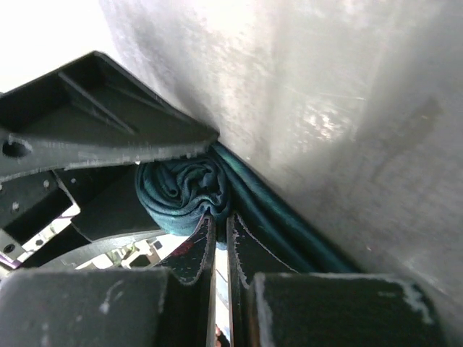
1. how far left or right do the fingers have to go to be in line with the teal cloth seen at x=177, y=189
From here, 2.3 cm left.
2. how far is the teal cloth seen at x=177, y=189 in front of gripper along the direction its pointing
Close to 0.6 cm.
